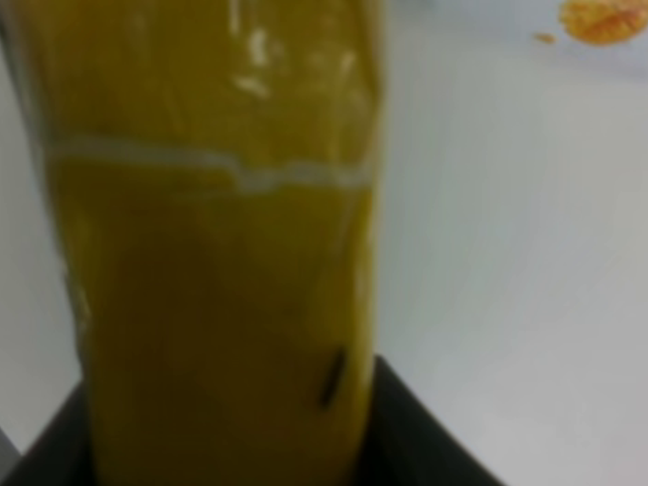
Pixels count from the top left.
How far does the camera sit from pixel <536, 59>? 27.5 cm
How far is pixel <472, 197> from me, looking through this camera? 28.6 cm
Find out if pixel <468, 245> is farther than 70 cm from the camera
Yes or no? no
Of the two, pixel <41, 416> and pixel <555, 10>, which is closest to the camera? pixel <555, 10>
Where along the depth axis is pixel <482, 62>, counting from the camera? 27.6 cm
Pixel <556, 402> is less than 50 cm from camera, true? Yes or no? yes
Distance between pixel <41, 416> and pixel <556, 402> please 18.8 cm
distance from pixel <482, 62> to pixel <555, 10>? 4.1 cm
